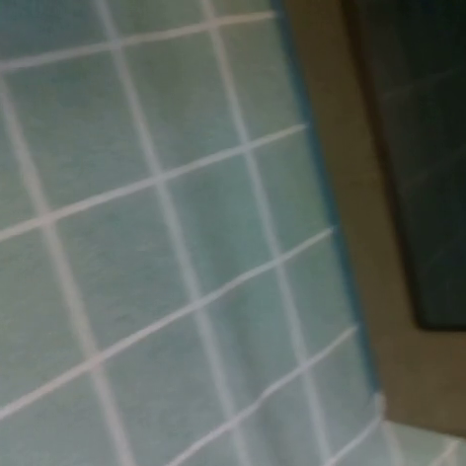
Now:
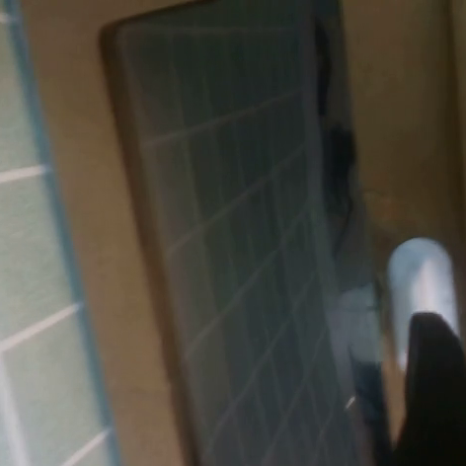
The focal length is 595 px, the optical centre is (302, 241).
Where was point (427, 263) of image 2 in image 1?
out of view
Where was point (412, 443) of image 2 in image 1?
on the gripper
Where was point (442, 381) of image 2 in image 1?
on the gripper
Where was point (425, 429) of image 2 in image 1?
on the gripper
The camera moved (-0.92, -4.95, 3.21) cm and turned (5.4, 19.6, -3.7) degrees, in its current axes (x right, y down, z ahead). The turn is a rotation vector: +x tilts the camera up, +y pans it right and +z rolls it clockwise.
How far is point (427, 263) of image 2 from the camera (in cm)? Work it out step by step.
In image 1: out of view, so can't triangulate
Depth by eye ≈ 12.7 cm
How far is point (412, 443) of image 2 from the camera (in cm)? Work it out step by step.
In image 1: it moves with the camera, so can't triangulate
Depth by eye ≈ 7.1 cm
